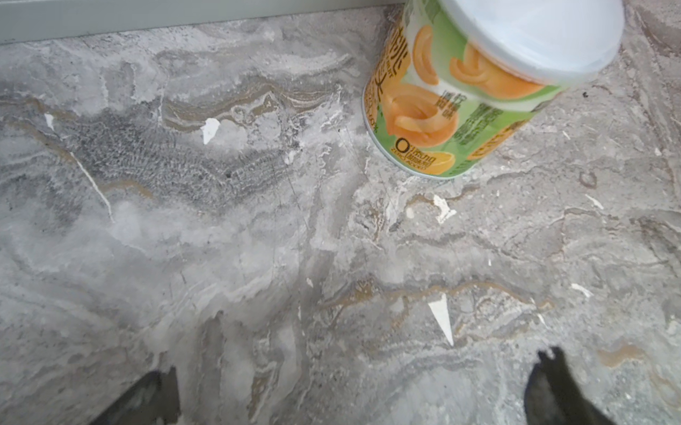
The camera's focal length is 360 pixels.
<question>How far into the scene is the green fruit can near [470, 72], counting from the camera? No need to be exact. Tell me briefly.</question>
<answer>Approximately 12 cm.</answer>
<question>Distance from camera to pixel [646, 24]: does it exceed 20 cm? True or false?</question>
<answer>true</answer>
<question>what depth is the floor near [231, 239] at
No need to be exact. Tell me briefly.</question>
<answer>15 cm or so.</answer>
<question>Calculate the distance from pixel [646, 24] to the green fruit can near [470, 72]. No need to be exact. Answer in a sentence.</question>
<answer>My estimate is 30 cm.</answer>
